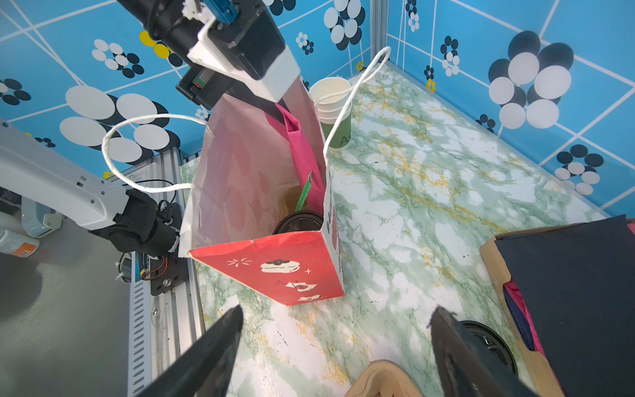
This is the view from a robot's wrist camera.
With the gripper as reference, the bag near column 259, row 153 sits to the left.
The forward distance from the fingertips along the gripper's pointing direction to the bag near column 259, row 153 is 30.0cm.
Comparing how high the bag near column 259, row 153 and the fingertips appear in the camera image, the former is higher.
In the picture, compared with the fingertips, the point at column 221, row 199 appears higher.
